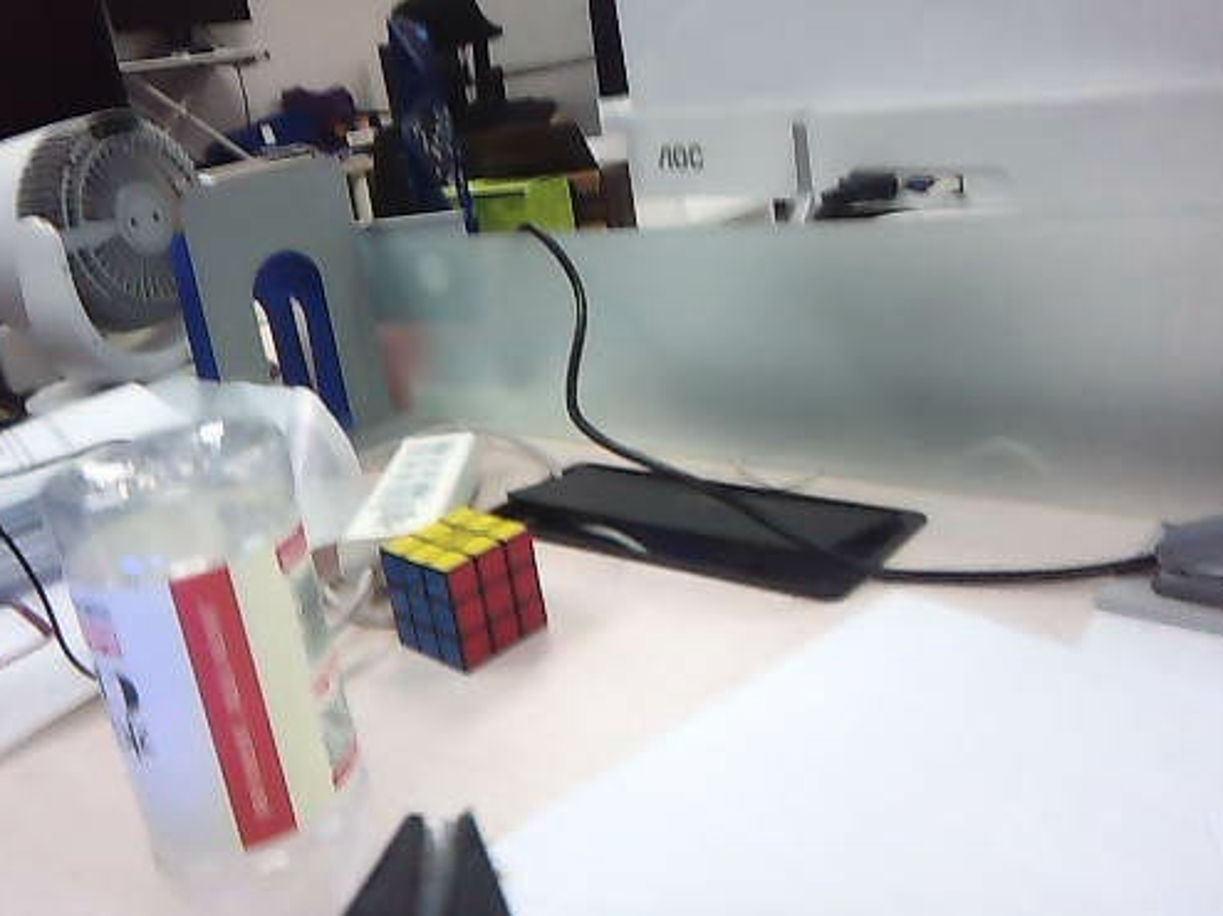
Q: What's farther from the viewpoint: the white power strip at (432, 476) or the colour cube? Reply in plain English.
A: Between the white power strip at (432, 476) and the colour cube, the greater distance from the camera belongs to the white power strip.
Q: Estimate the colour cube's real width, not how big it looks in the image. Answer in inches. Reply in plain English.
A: To fit around the colour cube, the fingers should spread 3.1 in.
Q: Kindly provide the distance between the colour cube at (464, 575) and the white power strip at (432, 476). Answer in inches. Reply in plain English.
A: The distance separating the colour cube at (464, 575) and the white power strip at (432, 476) is roughly 7.2 in.
